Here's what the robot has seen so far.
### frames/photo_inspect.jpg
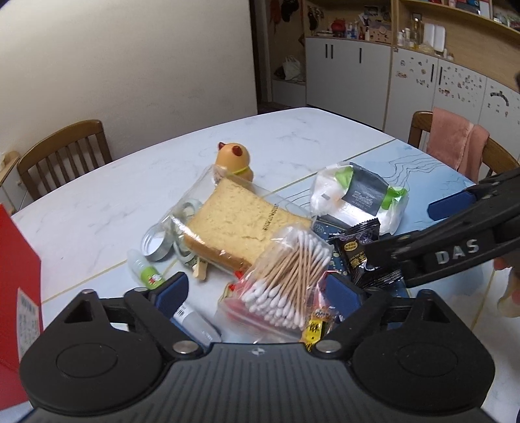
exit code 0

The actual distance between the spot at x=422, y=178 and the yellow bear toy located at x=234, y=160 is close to 12.1 in.
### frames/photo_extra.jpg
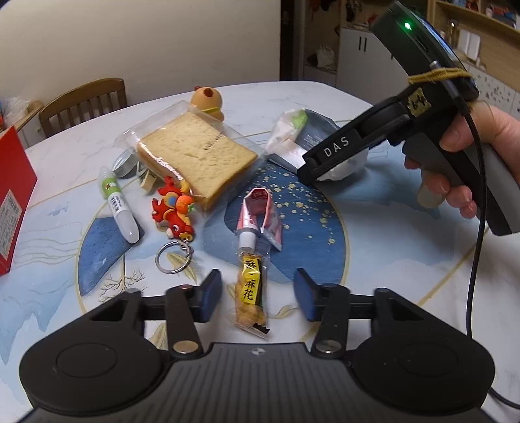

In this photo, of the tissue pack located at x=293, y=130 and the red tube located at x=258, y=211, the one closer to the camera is the red tube.
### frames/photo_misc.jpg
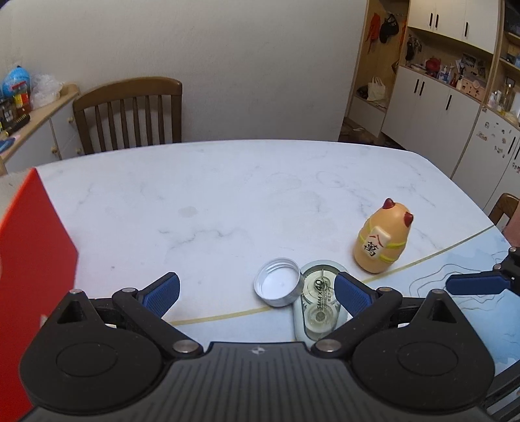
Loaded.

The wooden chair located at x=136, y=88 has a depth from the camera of 29.2 in.
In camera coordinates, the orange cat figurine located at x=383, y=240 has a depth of 7.6 in.
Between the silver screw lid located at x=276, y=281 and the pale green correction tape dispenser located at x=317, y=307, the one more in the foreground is the pale green correction tape dispenser.
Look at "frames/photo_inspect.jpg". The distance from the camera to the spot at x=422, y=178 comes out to 13.2 in.
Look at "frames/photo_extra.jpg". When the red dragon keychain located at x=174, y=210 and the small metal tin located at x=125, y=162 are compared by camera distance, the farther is the small metal tin.
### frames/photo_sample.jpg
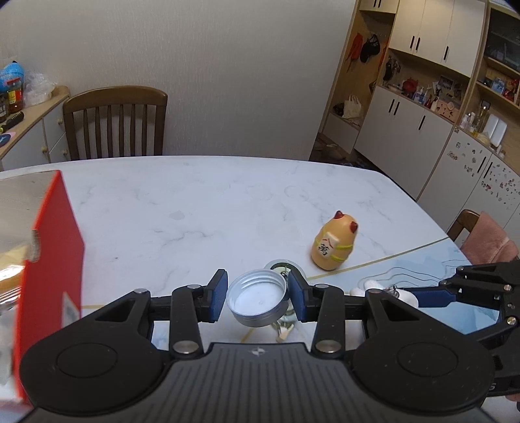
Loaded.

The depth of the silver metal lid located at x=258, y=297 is 5.7 in.
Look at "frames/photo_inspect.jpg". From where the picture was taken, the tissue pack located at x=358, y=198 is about 10.1 in away.
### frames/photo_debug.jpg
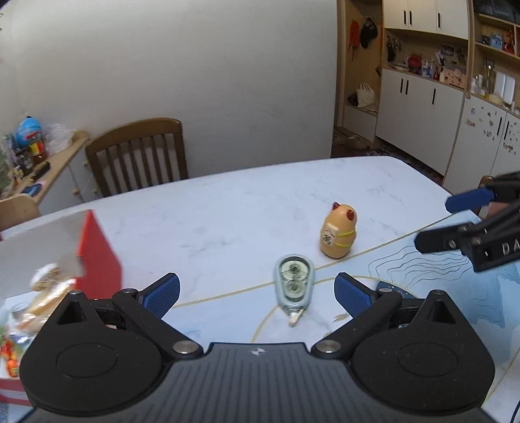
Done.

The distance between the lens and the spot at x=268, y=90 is 42.1 in.
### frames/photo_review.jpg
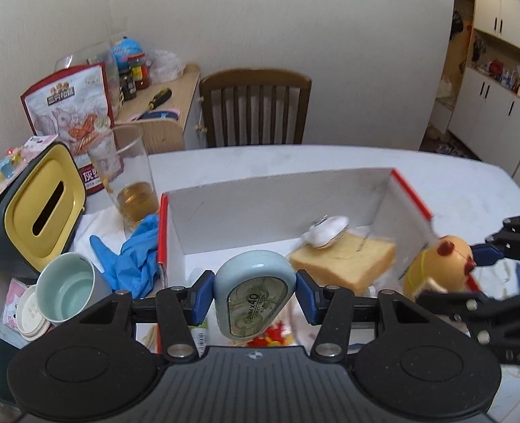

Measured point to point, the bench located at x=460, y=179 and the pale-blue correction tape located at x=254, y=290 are 24.0 in apart.
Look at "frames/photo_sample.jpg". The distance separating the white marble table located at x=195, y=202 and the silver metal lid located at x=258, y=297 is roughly 9.4 in.
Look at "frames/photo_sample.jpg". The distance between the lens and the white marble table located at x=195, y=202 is 13.8 in.
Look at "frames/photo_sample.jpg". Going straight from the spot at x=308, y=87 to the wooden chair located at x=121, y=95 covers 35.0 in.
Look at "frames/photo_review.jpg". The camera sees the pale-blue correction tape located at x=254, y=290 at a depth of 5.6 in.
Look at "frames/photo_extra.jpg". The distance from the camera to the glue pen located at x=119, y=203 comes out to 8.1 in.
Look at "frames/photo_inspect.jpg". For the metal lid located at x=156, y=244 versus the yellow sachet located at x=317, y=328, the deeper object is the metal lid.
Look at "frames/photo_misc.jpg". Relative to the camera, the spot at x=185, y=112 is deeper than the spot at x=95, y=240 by 28.6 in.
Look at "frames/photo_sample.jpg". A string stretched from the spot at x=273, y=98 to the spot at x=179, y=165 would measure 33.8 in.
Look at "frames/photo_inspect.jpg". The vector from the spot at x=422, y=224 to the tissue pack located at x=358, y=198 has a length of 4.0 in.
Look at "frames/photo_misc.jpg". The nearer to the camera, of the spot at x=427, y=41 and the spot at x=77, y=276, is the spot at x=77, y=276.
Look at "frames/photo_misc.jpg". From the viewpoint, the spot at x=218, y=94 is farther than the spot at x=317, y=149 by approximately 20.5 in.
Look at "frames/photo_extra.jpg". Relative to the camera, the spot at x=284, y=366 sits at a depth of 2.0 in.
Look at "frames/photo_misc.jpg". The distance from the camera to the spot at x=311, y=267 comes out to 8.1 in.
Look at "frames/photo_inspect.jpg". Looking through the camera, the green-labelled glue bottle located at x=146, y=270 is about 8.4 in away.
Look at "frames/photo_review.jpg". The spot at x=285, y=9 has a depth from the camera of 30.3 in.
